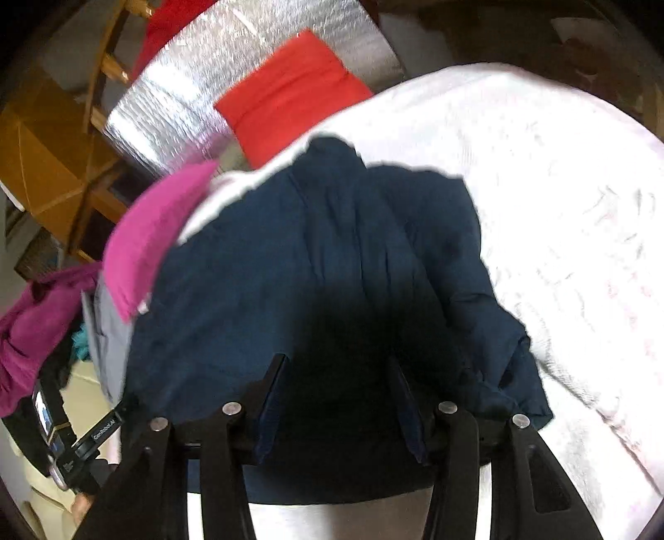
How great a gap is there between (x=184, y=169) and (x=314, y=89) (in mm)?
396

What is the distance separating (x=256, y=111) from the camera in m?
0.594

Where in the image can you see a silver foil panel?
[182,96]

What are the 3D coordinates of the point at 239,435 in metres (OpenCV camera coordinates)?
(-0.030, 0.044, 0.066)

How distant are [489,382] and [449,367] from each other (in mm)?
21

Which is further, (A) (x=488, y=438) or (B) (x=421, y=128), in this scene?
(B) (x=421, y=128)

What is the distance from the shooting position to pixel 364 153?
0.295m

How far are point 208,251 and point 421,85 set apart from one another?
485 mm

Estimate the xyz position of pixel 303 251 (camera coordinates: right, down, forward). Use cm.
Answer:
(-2.5, -3.1, 19.4)

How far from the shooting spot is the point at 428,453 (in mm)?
61

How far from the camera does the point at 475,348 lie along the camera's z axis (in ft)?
0.344

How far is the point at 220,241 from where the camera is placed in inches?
9.90

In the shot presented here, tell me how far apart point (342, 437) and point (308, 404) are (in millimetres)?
24

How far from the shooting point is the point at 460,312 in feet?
0.377

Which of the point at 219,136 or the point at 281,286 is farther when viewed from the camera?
the point at 219,136

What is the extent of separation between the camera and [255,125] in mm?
600

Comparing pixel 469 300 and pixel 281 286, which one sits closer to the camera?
pixel 469 300

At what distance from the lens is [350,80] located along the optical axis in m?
0.512
